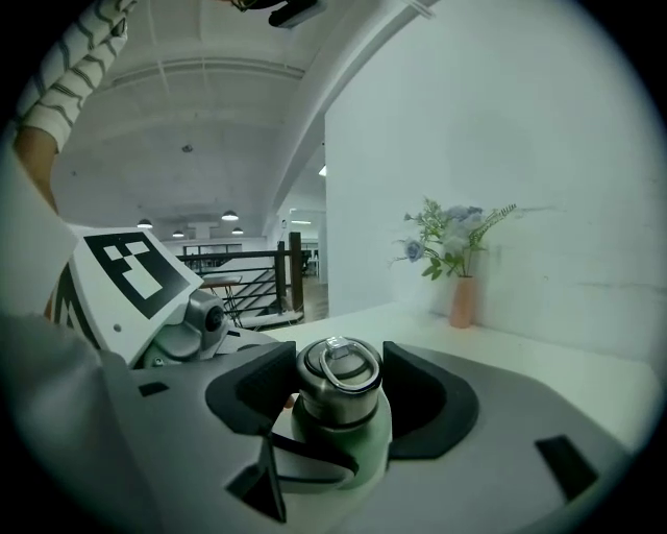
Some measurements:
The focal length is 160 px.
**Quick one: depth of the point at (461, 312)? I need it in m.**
0.32 m

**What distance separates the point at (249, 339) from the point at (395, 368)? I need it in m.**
0.11 m

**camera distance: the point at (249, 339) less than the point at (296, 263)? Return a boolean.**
true

